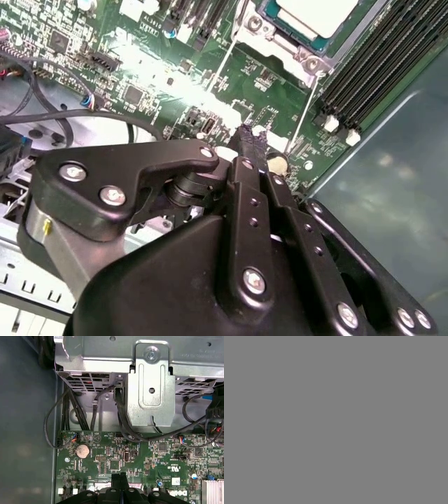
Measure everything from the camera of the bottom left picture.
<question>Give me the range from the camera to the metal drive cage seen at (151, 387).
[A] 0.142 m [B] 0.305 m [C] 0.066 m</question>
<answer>A</answer>
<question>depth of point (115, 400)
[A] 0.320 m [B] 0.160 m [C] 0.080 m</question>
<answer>B</answer>
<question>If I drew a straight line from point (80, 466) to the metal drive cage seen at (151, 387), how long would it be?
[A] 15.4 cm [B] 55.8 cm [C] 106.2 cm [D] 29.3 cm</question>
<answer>A</answer>
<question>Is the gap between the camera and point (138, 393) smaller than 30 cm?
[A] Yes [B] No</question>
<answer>A</answer>
